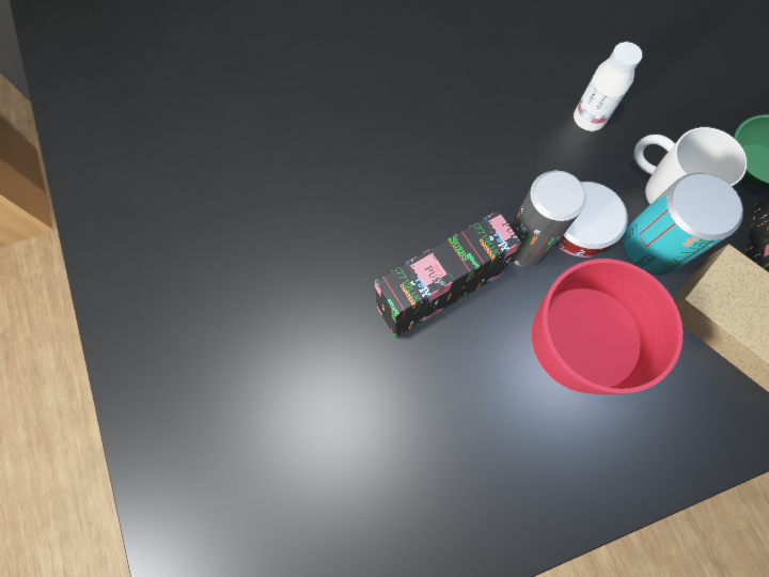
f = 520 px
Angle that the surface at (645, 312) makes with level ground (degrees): 83
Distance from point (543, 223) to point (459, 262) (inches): 3.5
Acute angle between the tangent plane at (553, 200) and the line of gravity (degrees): 90
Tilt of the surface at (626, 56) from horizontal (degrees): 0
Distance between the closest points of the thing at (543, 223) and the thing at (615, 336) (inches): 1.2
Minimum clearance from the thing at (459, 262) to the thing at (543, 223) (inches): 0.7
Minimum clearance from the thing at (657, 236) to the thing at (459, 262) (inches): 5.9
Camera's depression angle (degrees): 72
